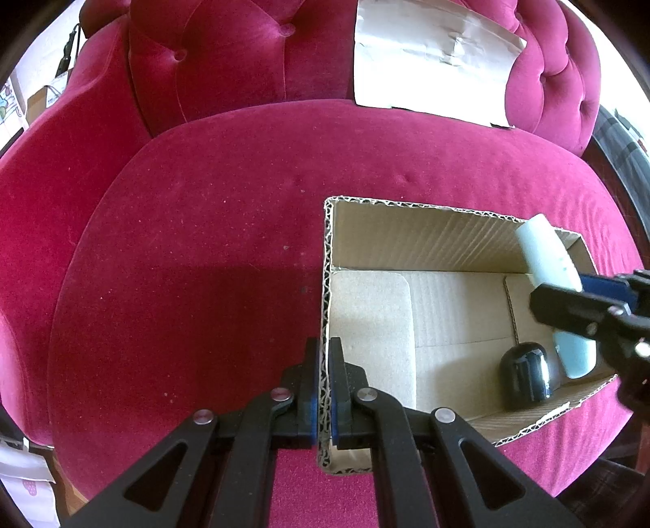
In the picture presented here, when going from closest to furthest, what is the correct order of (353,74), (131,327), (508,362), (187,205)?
(508,362) < (131,327) < (187,205) < (353,74)

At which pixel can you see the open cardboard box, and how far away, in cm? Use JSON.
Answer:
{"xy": [406, 235], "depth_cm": 16.1}

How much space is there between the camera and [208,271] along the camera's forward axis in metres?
0.221

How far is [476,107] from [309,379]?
1.791 ft

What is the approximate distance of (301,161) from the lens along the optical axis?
0.294 meters

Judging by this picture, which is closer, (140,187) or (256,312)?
(256,312)

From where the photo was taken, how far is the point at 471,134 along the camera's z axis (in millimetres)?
331

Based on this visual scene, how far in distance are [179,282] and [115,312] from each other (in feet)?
0.304

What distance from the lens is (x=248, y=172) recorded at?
11.37 inches

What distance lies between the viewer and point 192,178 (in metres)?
0.294

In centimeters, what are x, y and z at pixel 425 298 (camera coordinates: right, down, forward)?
(8.4, 1.5, 18.1)

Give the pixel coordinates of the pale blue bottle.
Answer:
(548,260)

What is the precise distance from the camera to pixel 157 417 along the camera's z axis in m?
0.155

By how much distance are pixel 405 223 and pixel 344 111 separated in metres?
0.337

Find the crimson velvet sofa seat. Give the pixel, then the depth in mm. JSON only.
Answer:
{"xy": [202, 243], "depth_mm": 237}

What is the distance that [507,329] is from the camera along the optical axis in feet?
0.561

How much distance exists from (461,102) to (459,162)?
0.615 feet

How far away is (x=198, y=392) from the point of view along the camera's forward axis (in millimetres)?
169

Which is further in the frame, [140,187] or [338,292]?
[140,187]

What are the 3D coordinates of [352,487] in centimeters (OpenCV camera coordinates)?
(2.5, 15.1, 13.2)
